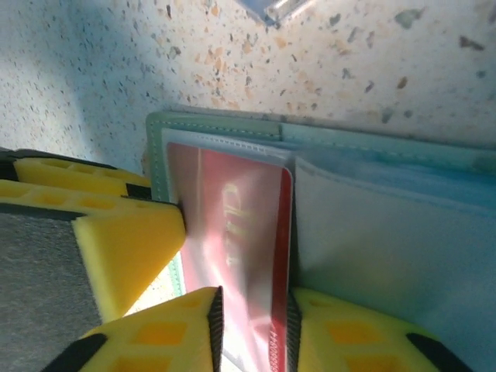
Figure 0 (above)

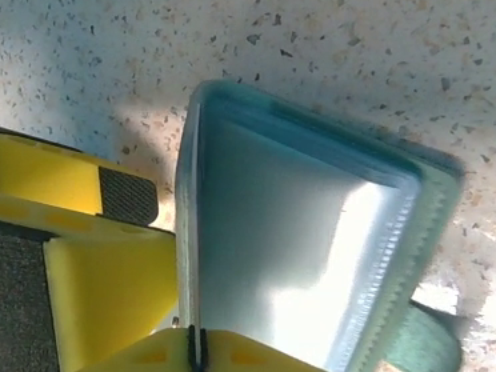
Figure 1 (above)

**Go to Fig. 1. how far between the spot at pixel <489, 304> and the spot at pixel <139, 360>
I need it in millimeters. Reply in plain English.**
104 mm

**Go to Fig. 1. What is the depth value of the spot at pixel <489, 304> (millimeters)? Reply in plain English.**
144 mm.

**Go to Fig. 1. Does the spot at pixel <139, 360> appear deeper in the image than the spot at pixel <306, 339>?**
no

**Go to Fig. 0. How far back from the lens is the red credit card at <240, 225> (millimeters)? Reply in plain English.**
Approximately 92 mm.

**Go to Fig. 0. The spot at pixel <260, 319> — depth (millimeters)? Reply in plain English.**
96 mm from the camera.

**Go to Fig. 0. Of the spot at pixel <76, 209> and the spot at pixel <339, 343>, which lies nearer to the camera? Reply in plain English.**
The spot at pixel <339, 343>, by the look of it.

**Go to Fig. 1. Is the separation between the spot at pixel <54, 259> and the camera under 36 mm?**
no

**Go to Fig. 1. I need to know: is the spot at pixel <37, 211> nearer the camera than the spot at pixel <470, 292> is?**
yes

